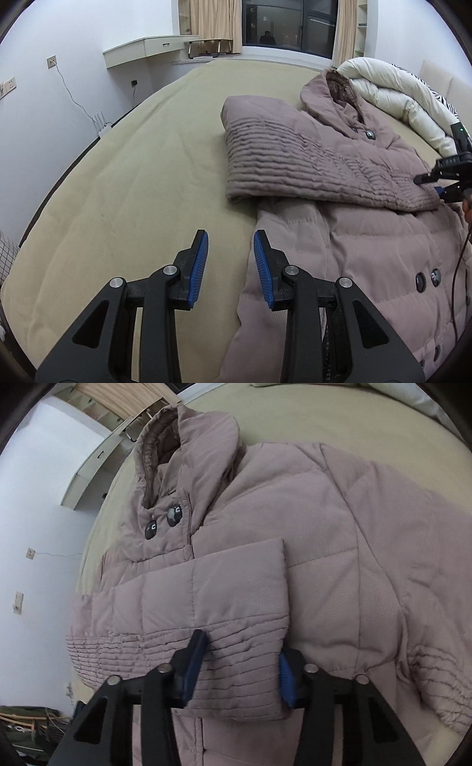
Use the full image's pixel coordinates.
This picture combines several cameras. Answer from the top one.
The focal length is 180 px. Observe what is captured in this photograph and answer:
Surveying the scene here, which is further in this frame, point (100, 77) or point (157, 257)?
point (100, 77)

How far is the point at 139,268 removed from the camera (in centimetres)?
12.1

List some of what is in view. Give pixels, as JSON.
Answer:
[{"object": "mauve quilted hooded coat", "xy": [368, 235]}]

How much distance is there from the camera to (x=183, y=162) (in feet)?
0.693

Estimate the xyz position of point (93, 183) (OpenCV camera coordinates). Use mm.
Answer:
(-180, -9, 187)

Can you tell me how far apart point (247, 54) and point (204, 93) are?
2.429 metres

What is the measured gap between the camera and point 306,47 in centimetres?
197.3

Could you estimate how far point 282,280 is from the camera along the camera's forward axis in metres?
0.074

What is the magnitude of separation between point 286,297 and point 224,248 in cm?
7.9

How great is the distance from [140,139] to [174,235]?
189 millimetres

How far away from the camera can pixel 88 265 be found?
4.49 inches

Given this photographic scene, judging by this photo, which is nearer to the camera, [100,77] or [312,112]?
[312,112]

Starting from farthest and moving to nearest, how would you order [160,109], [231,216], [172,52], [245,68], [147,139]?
[172,52] → [245,68] → [160,109] → [147,139] → [231,216]

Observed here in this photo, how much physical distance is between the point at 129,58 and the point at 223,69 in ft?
3.236

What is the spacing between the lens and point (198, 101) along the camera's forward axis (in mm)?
370

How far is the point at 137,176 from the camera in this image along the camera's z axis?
192 millimetres

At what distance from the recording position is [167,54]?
1540 mm

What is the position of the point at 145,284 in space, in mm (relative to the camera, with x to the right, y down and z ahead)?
(-40, 44, 70)
